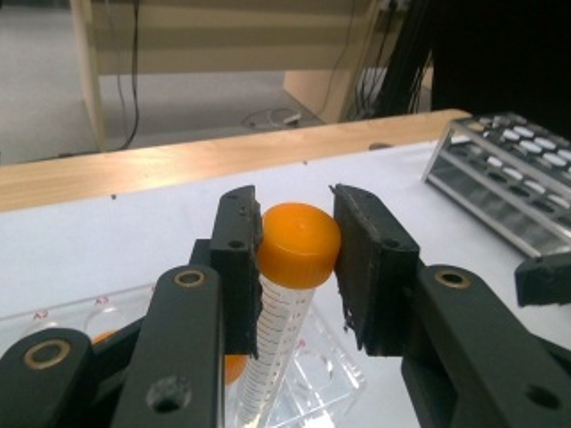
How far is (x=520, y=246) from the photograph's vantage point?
358 mm

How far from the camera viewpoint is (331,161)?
435mm

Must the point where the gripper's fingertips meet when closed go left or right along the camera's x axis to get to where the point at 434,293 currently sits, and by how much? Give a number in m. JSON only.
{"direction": "right", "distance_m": 0.026}

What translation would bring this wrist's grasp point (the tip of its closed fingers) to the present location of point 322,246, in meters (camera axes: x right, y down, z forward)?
(0.008, 0.006, -0.015)

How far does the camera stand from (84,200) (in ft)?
1.020

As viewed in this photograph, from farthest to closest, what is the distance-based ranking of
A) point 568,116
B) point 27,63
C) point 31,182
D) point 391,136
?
point 27,63
point 568,116
point 391,136
point 31,182

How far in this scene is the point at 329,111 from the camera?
1.986 m

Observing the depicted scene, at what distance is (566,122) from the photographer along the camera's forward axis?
106.5 centimetres

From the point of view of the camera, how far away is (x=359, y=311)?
87 mm

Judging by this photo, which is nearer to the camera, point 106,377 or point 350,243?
point 106,377

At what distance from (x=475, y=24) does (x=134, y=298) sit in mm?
1405

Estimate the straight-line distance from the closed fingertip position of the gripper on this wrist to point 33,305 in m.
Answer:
0.205

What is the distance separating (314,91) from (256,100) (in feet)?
1.241

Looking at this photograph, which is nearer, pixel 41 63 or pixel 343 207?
pixel 343 207

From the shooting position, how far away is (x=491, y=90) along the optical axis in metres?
1.262

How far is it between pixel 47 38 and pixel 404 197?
295.3 cm

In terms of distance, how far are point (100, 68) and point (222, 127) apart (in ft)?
2.272

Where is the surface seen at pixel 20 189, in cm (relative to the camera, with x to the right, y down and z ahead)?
(-24.3, -2.2, 33.6)

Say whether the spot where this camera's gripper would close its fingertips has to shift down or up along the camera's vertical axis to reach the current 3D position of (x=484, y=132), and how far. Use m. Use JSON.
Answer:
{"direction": "up", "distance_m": 0.079}

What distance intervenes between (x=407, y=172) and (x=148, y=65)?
1.230m

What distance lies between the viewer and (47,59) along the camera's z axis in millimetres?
2217

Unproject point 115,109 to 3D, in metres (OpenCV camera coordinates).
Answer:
(-0.739, -0.453, 1.623)

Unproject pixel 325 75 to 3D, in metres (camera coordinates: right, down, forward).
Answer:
(0.193, -0.677, 1.913)

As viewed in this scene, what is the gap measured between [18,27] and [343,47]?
237.4 cm

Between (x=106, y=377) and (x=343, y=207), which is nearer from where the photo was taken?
(x=106, y=377)

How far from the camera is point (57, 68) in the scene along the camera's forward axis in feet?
7.015

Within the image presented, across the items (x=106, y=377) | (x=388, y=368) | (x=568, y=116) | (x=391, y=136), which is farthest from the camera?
(x=568, y=116)
